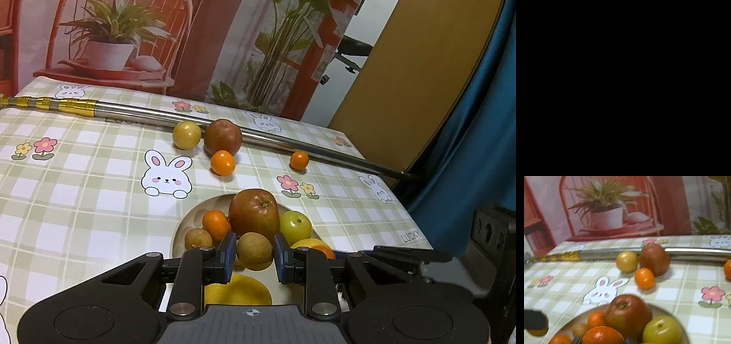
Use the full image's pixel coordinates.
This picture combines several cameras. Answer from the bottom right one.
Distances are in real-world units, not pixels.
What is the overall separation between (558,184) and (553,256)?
0.38m

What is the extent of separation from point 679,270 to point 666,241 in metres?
0.16

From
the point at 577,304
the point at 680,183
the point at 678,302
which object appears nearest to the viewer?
the point at 678,302

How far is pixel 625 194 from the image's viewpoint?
73.2 cm

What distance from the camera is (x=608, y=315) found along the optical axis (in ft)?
0.76

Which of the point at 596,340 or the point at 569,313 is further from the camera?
the point at 569,313

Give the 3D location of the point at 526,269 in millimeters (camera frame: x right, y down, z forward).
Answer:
(-361, 22, 623)

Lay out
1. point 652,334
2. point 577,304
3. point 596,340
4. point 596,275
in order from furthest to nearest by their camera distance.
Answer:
1. point 596,275
2. point 577,304
3. point 652,334
4. point 596,340

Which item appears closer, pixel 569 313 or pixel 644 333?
pixel 644 333

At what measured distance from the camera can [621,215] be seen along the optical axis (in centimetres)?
78.0

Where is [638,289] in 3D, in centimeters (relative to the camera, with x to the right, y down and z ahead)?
(2.1, 5.4, 35.6)

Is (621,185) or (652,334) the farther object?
(621,185)

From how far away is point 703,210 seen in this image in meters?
0.67

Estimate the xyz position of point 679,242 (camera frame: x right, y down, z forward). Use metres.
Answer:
(0.139, -0.049, 0.499)

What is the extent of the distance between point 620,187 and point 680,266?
461 mm

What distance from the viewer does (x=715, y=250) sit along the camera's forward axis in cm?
36.2

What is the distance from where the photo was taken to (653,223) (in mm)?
763

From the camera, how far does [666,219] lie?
2.422 feet

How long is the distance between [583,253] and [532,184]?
1.822 feet

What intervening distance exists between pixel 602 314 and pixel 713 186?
608mm

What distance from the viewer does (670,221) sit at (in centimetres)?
73.7

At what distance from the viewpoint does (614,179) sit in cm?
70.8

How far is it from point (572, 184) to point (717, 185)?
573mm
